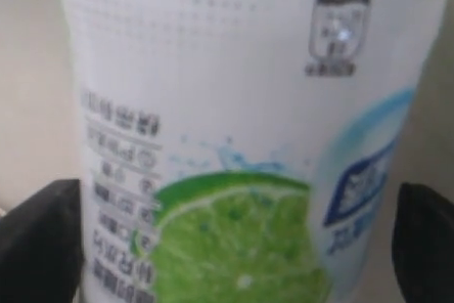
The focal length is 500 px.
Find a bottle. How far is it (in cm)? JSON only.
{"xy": [253, 118], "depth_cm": 6.9}
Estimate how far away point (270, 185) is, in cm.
7.3
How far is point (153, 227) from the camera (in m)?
0.078
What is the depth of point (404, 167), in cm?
13.1
